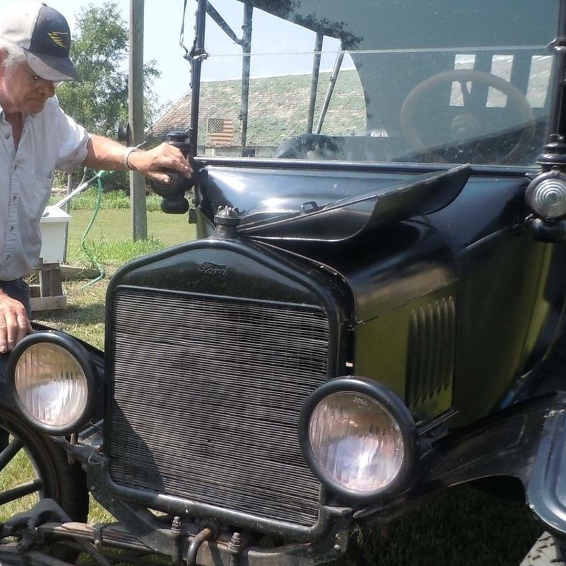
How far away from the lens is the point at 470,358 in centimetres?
244

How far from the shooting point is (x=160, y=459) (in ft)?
7.17

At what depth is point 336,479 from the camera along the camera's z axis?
71.1 inches

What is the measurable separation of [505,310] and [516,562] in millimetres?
1270

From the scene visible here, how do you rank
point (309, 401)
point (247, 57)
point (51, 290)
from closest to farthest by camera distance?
point (309, 401)
point (247, 57)
point (51, 290)

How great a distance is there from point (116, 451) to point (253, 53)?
1.59 meters

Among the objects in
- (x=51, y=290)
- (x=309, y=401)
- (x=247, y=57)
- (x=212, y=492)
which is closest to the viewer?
(x=309, y=401)

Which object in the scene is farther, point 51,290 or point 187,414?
point 51,290

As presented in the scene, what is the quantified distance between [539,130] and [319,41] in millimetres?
856

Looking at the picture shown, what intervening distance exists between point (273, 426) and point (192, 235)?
11459 mm

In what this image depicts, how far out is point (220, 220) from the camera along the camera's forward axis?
2.08 m

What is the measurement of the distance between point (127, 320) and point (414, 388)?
0.79 meters

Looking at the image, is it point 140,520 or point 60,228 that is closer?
point 140,520

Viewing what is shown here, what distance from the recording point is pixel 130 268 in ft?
7.12

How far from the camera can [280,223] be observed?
2.07m

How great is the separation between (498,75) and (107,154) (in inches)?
63.5

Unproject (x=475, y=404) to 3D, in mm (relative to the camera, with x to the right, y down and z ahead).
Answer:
(581, 368, 2507)

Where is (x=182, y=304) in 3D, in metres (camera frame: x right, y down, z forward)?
(-0.25, 0.05, 2.09)

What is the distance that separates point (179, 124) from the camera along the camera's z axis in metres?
3.37

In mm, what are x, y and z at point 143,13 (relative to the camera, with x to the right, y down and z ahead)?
(-1697, -3261, 9957)

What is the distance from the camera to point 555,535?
65.0 inches

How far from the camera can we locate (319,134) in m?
2.92
